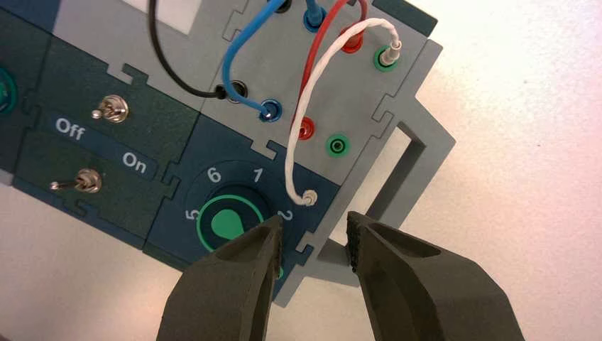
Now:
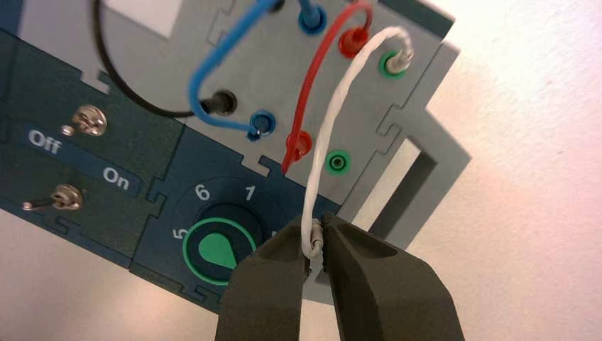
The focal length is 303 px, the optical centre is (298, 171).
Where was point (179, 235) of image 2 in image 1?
[191, 216]
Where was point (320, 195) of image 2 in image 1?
[321, 175]
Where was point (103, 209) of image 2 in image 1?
[120, 191]
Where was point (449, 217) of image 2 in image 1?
[440, 207]
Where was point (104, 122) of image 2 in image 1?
[125, 110]
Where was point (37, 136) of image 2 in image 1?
[63, 123]
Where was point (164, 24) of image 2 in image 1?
[184, 23]
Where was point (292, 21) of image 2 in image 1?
[298, 19]
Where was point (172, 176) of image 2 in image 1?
[186, 160]
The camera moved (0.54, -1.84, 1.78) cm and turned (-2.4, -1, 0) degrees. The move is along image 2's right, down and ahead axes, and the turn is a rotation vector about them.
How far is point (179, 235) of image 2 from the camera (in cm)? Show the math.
Match in image 1: (191, 216)
Lens distortion: small
Corrected for the turn = (191, 216) rotated by (2.4, 1, 0) degrees = (197, 203)
Shift in y = 203 - 235 = -32 px
Pixels from centre = 203 - 171 = 32 px
Depth = (focal length · move down - pixels from centre · move ahead) / shift = (303 · (-1.84) - 32 · 1.78) / (-32) = (-557.52 - 56.96) / (-32) = -614.48 / (-32) = 19.2 cm
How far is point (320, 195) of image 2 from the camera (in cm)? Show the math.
Match in image 1: (321, 175)
Lens distortion: small
Corrected for the turn = (321, 175) rotated by (2.4, 1, 0) degrees = (326, 162)
Shift in y = 162 - 195 = -33 px
Pixels from centre = 162 - 171 = -9 px
Depth = (focal length · move down - pixels from centre · move ahead) / shift = (303 · (-1.84) - (-9) · 1.78) / (-33) = (-557.52 - (-16.02)) / (-33) = -541.5 / (-33) = 16.4 cm
